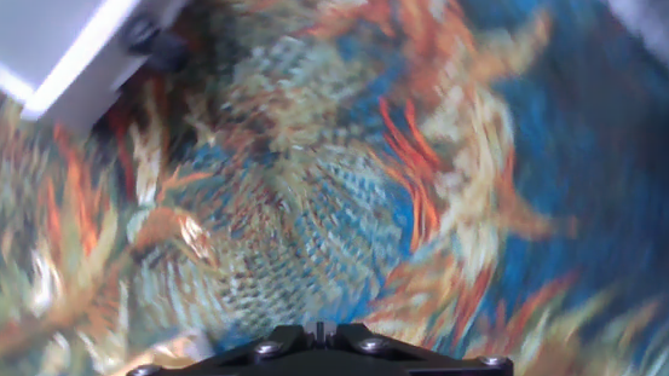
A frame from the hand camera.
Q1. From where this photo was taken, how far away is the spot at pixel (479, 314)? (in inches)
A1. 17.3 in.

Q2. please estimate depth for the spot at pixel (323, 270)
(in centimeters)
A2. 43.1 cm.

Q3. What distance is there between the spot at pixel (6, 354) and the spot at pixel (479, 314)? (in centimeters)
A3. 36.1 cm.

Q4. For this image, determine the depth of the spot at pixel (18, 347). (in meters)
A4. 0.408 m.

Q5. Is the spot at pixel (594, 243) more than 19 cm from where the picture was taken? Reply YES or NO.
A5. YES.

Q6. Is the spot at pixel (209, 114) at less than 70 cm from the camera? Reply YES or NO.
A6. YES.

